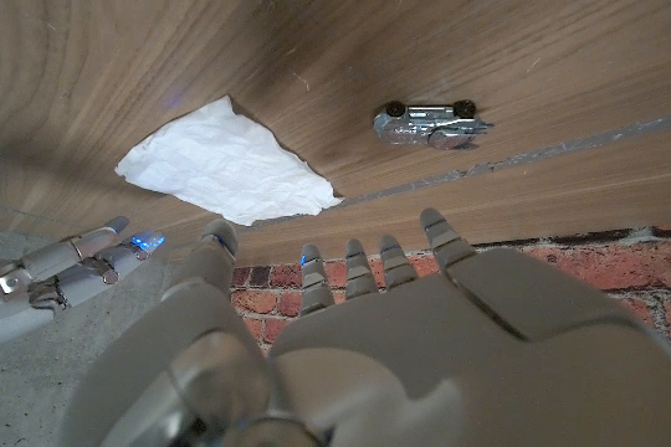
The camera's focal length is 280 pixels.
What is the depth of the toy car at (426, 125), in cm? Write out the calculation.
Real size ≈ 7.5 cm
Edges: (374, 126), (492, 124)
Size in pixels = √((492 − 374)² + (126 − 124)²) = 118 px
Distance = focal length × real size ÷ size in pixels = 280 × 7.5 ÷ 118 = 17.8 cm
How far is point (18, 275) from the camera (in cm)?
19.1
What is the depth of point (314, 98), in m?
0.19
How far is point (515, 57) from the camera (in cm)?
15.2
